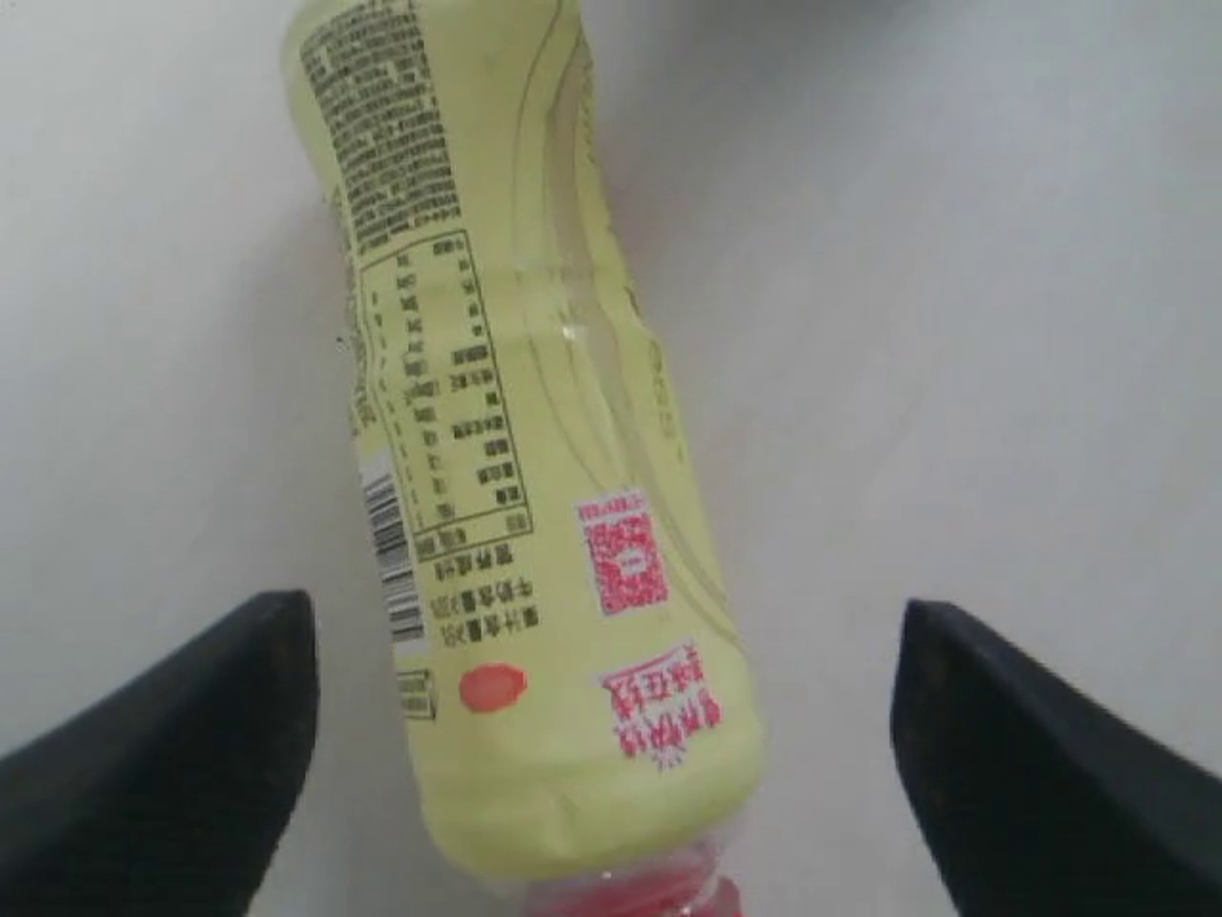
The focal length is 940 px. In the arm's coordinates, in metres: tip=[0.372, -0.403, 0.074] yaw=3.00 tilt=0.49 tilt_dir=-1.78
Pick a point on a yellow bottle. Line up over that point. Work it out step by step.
Yellow bottle: pixel (518, 480)
Where the gripper would land: (611, 644)
Error right in the image ~ -0.015 m
Error up in the image ~ 0.025 m
Image right, in the arm's axes = (cos(yaw), sin(yaw)) = (cos(3.00), sin(3.00)) = (-0.990, 0.141)
Image up, in the arm's axes = (-sin(yaw), cos(yaw)) = (-0.141, -0.990)
Move = error right * image right + error up * image up = -0.015 * (-0.990, 0.141) + 0.025 * (-0.141, -0.990) = (0.011, -0.027) m
New position = tip + move = (0.372, -0.403) + (0.011, -0.027) = (0.383, -0.430) m
Length of the move = sqrt(0.011**2 + (-0.027)**2) = 0.029 m
Already lined up (within 0.02 m)? 0.029 >= 0.02, so no
